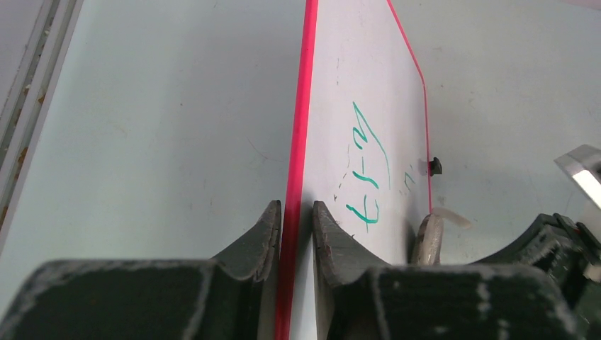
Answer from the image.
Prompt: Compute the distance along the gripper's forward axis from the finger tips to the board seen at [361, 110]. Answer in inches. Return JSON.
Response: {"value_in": 3.6}

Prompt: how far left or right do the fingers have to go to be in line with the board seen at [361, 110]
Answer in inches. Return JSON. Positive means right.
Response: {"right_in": 1.8}

